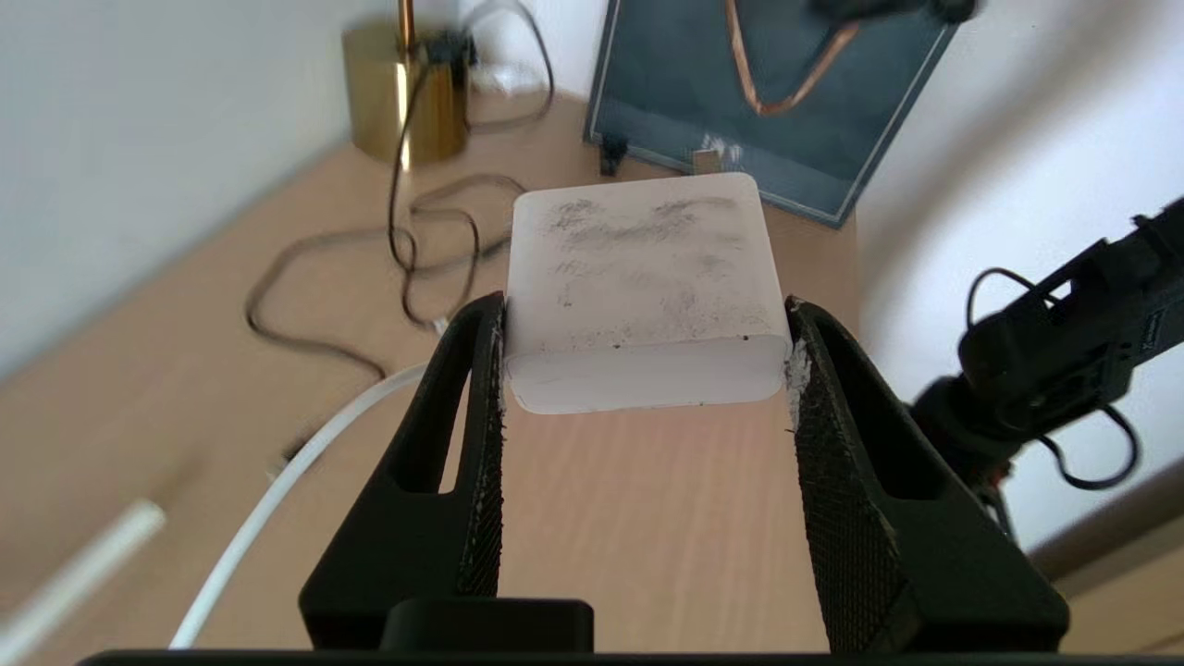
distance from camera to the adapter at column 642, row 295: 4.9 inches
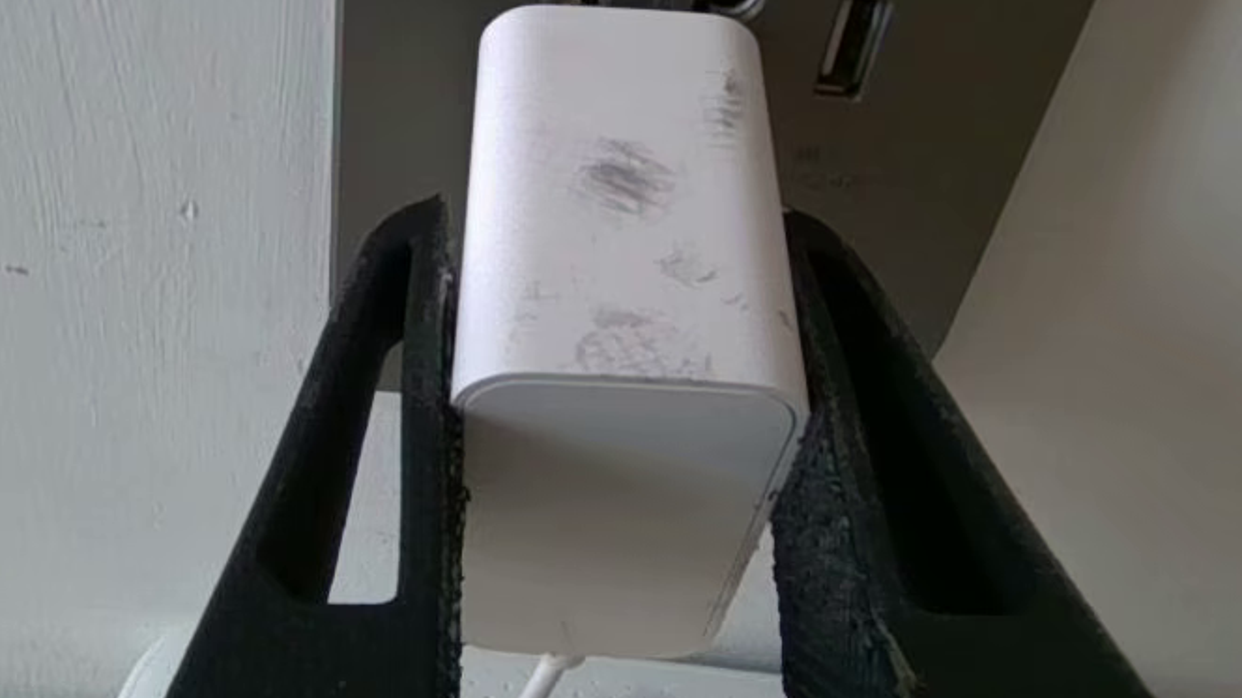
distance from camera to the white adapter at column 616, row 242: 4.1 inches
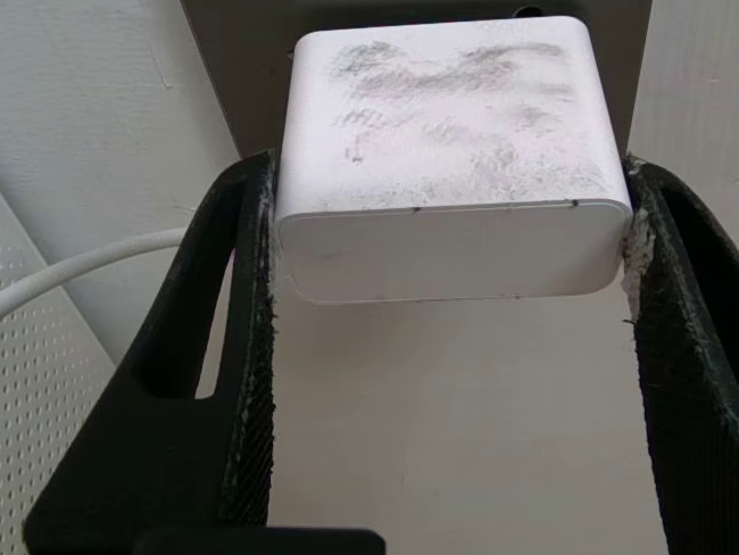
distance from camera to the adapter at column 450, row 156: 4.7 inches
